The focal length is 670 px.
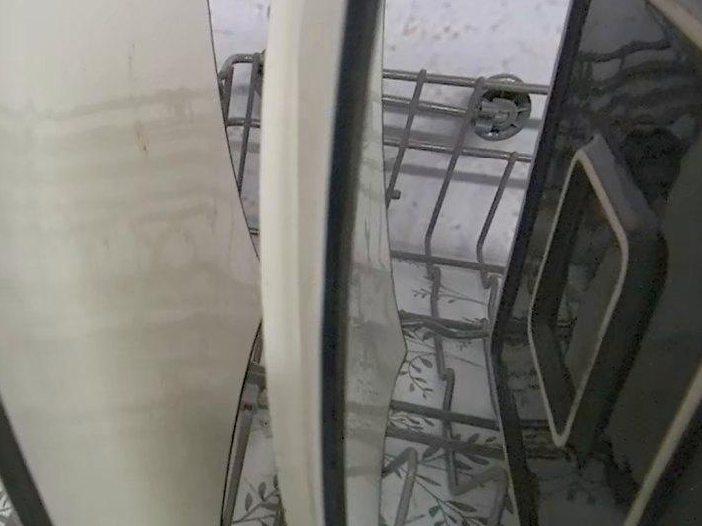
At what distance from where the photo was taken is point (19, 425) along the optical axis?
7.9 centimetres

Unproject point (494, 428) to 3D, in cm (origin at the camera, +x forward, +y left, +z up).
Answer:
(32.1, -5.8, -6.9)

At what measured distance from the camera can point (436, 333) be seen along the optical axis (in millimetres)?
372

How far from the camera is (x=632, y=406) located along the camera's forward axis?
168 mm

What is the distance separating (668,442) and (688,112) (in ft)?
0.196

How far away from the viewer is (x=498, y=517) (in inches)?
10.97

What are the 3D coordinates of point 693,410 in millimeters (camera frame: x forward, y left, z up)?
(138, -55, -25)

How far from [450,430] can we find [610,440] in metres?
0.142

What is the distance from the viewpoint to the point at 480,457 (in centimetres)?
30.6

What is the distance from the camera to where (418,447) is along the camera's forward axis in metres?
0.301

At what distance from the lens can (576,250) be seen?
8.49 inches

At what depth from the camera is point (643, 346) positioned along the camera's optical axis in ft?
0.550

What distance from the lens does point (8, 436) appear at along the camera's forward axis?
0.076 meters

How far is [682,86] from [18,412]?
0.142 metres

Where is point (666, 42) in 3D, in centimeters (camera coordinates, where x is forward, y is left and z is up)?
(17.6, -6.1, 4.2)
